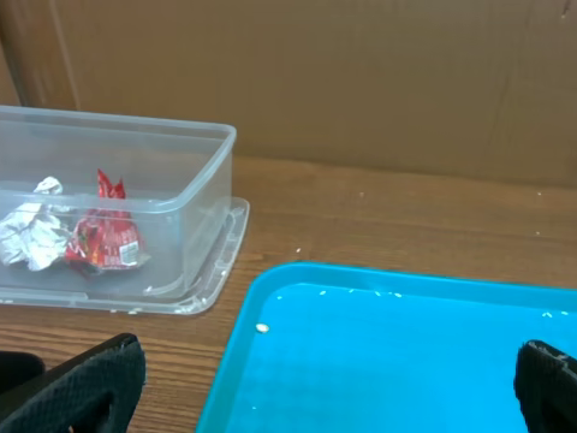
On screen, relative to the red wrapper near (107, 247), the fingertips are lower.
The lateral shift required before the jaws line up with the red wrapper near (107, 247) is 6.7 inches to the left.
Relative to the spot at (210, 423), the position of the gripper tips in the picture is higher.
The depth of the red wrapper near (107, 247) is 11.6 inches.
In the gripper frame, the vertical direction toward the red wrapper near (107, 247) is down.
